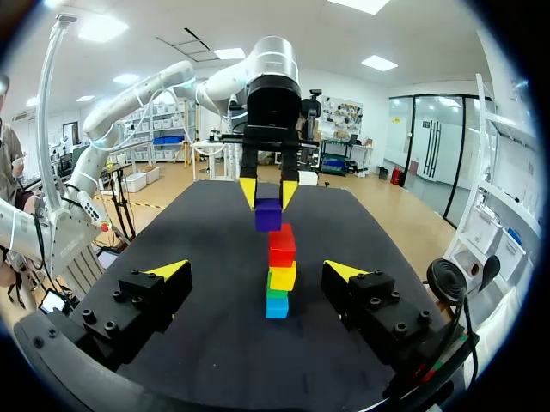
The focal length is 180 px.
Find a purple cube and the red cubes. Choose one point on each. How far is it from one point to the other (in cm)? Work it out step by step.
Purple cube: pixel (267, 215), depth: about 20.5 cm
Red cubes: pixel (282, 247), depth: about 21.1 cm
Gap across the image: about 4.3 cm
Depth gap = 21.1 - 20.5 = 0.6 cm
Straight-line distance = sqrt(gap across the image^2 + depth gap^2) = sqrt(4.3^2 + 0.6^2) = 4.3 cm
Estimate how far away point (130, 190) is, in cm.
245.7
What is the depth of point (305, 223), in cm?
49.0
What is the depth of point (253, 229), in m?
0.454
